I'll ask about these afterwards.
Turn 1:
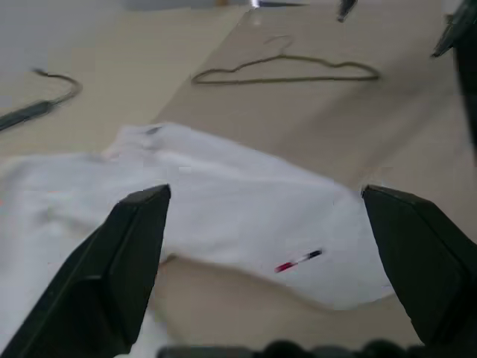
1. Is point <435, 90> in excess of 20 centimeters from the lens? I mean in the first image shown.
yes
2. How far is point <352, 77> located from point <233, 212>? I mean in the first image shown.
Taking depth into account, point <352, 77> and point <233, 212> are 29.1 centimeters apart.
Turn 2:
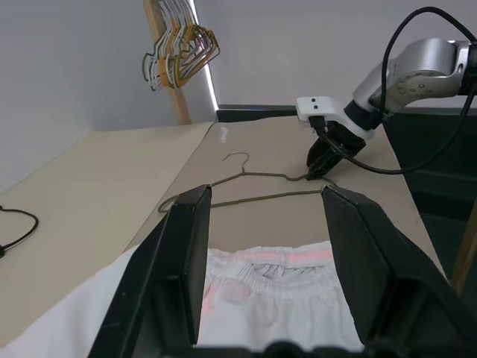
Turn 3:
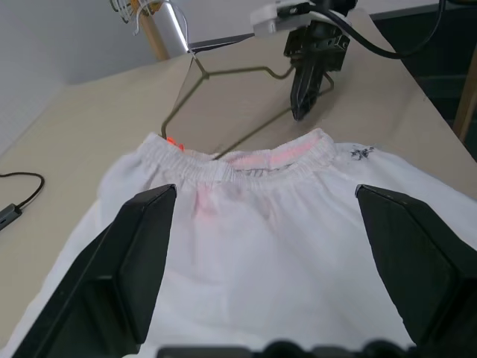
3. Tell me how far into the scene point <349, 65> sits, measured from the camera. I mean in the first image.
Point <349, 65> appears at a camera distance of 44.7 centimeters.
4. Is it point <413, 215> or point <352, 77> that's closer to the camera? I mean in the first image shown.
Weighing point <413, 215> against point <352, 77> for camera distance, the nearer is point <413, 215>.
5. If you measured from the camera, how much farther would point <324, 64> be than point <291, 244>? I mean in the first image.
Compared with point <291, 244>, point <324, 64> is farther from the lens by 22.1 centimeters.
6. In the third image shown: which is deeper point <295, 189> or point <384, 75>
Out of point <295, 189> and point <384, 75>, the one further from the camera is point <384, 75>.
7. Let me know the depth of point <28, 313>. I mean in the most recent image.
Point <28, 313> lies at roughly 29.6 centimeters from the camera.
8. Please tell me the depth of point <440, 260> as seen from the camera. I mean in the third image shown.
The z-distance from the camera to point <440, 260> is 6.4 centimeters.
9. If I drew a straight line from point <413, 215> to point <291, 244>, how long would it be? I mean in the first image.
The estimated distance from point <291, 244> to point <413, 215> is 17.1 centimeters.
